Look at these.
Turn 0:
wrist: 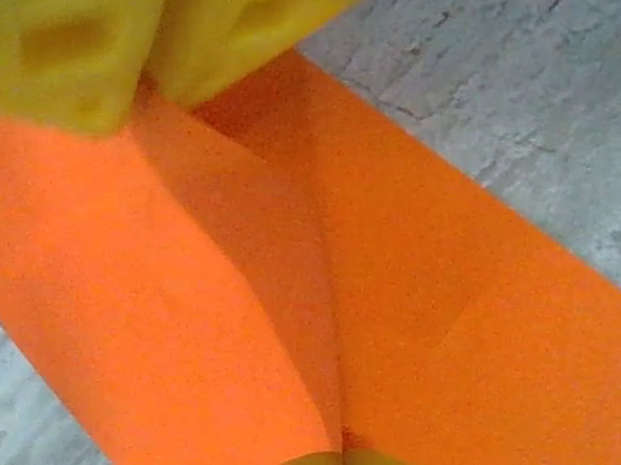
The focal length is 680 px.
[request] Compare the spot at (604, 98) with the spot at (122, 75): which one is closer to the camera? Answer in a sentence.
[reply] The closer one is the spot at (122, 75).
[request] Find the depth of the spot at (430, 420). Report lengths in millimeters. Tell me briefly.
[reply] Somewhere near 122 millimetres.
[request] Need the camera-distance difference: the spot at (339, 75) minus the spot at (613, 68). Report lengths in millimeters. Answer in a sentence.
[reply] The spot at (339, 75) is 22 millimetres farther back.
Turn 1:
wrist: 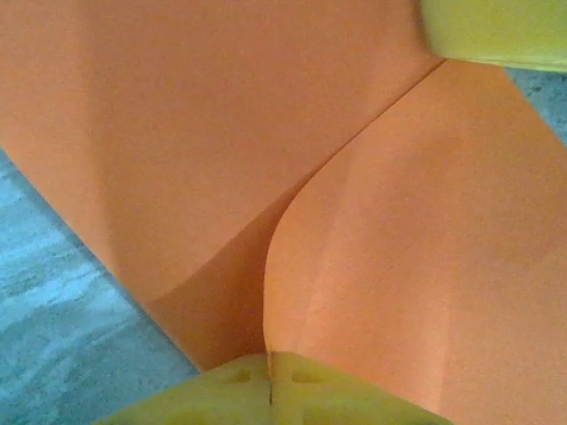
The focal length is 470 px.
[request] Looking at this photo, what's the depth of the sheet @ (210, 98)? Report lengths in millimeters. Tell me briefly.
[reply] Maybe 87 millimetres.
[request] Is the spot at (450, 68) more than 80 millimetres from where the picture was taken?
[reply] Yes.
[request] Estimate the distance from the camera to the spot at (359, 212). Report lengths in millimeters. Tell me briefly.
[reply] About 97 millimetres.
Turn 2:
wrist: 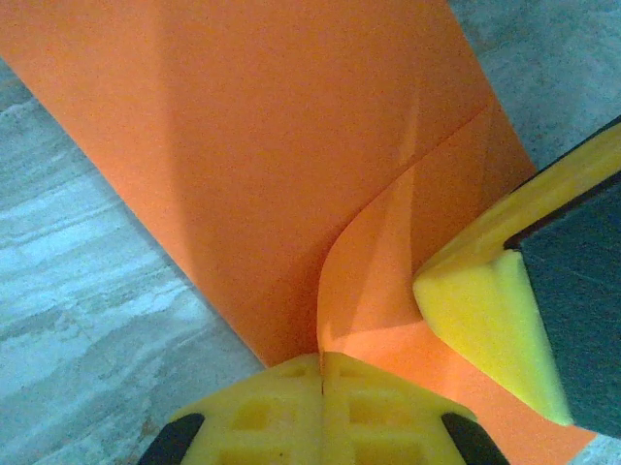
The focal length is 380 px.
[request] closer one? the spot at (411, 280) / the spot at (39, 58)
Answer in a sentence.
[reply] It looks like the spot at (39, 58) is nearer.
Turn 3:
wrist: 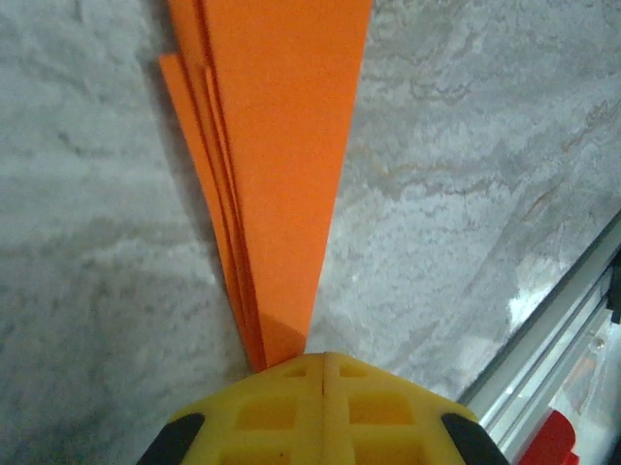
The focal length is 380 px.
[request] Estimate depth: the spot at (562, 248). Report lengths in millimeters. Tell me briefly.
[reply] 203 millimetres or so.
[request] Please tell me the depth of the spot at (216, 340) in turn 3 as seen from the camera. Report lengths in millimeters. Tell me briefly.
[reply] Close to 79 millimetres.
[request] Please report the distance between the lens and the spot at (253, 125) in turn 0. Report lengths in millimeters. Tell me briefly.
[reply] Approximately 141 millimetres.
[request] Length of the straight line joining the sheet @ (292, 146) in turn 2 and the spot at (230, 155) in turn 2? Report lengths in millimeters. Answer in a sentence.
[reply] I get 15 millimetres.
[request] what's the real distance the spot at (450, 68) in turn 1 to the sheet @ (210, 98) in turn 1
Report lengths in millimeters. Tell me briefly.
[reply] roughly 55 millimetres
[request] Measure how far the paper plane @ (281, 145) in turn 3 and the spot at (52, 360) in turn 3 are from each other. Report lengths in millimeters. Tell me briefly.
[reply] Straight line: 52 millimetres.
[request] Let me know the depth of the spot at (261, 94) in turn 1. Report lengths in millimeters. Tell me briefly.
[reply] About 90 millimetres from the camera.
